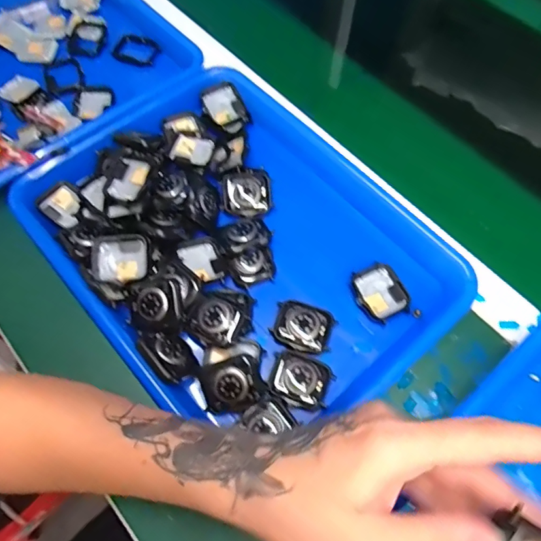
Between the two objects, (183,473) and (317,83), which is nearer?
(183,473)

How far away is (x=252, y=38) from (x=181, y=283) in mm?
592

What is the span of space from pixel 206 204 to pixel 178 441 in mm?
204

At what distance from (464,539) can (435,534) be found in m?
0.012

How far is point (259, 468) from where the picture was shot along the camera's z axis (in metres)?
0.219

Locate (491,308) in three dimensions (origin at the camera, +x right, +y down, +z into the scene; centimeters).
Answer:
(18.1, 3.1, 37.0)

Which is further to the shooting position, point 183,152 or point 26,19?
point 26,19

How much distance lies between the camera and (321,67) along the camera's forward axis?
0.876 m

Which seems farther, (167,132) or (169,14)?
(169,14)

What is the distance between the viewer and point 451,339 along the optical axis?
357mm

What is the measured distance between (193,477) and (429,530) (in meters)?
0.113

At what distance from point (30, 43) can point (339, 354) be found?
1.488 ft

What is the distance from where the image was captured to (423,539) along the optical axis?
200 millimetres

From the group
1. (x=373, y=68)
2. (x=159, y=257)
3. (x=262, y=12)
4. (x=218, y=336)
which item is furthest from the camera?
(x=373, y=68)

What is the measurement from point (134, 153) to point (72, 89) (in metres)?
0.142

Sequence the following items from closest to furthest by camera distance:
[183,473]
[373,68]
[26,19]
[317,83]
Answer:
[183,473], [26,19], [317,83], [373,68]

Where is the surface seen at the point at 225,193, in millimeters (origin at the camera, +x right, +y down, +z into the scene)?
(-40, -68, 396)

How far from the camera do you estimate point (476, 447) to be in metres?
0.190

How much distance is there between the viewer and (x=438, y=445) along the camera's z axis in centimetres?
19.1

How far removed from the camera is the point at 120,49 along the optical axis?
0.480 meters

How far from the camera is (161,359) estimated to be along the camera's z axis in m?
0.319

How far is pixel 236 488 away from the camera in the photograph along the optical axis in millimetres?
216

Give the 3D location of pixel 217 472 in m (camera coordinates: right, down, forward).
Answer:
(-0.026, 0.100, 0.222)
